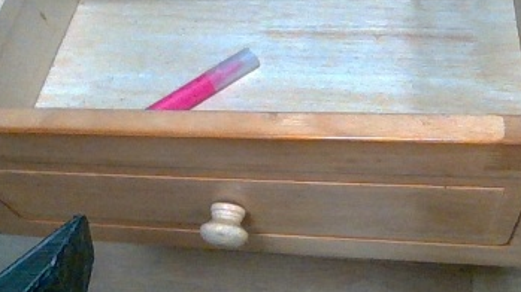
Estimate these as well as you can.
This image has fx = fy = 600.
Input: Which way should the end effector shift to line up with the drawer at column 244, row 127, left or right?
1: right
2: left
Output: 2
Input: Please say distance from gripper finger tip until the pink marker at column 203, row 81.
1: 0.57 metres
2: 0.29 metres
3: 0.15 metres
Output: 2
Input: Depth to the drawer at column 244, row 127, please.
1: 0.25 metres
2: 0.17 metres
3: 0.35 metres
4: 0.12 metres
Output: 1
